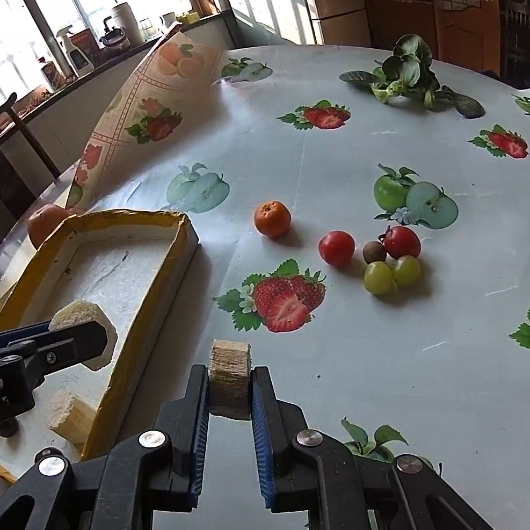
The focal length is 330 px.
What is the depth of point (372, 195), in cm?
30.6
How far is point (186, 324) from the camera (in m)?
0.289
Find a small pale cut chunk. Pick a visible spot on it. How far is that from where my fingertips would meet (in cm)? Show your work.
Where the fingertips would meet: at (229, 381), depth ≈ 12.9 cm
Small pale cut chunk: at (231, 357), depth ≈ 11.9 cm
Ahead = object depth - fingertip depth = 11.9 - 12.9 = -1.0 cm
Right of the fingertips ≈ 0.1 cm
Down from the fingertips ≈ -1.2 cm
Total distance = sqrt(ahead^2 + right^2 + down^2) = sqrt((-1.0)^2 + 0.1^2 + (-1.2)^2) = 1.6 cm
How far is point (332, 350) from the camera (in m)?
0.234
